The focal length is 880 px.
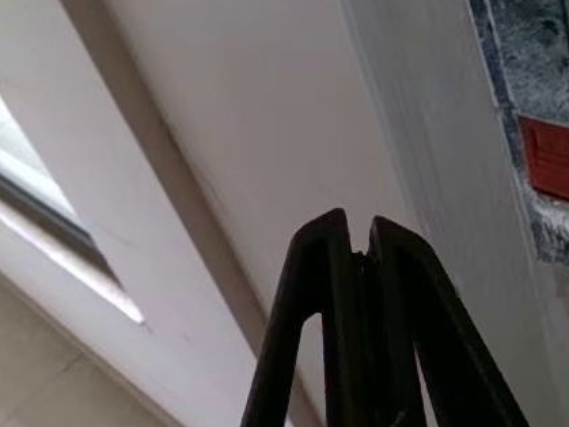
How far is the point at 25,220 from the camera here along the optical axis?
2018mm

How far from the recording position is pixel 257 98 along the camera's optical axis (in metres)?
0.74

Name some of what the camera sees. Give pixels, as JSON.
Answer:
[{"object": "small red latch", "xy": [564, 159]}]

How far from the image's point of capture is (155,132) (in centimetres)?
95.4

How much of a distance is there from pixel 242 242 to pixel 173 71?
0.25m

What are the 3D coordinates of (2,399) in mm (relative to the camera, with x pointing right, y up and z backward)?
(-782, -511, -2389)

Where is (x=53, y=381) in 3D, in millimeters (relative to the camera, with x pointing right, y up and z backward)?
(-633, -457, -2368)

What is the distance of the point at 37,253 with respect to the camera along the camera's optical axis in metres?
1.99

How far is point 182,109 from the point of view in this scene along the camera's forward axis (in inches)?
35.02

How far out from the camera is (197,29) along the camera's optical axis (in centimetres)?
74.1

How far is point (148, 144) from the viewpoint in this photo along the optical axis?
958mm

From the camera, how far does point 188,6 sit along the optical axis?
2.390 ft
